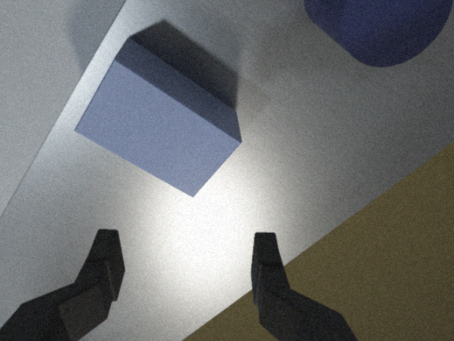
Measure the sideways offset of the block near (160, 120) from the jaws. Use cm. 2.0 centimetres to the left
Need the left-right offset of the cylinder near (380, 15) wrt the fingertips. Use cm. 7.5 centimetres to the right
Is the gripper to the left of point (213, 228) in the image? Yes
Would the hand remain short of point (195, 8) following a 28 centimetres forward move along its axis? No
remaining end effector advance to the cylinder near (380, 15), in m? Approx. 0.067 metres
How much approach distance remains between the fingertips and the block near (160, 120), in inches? Approx. 3.5 inches
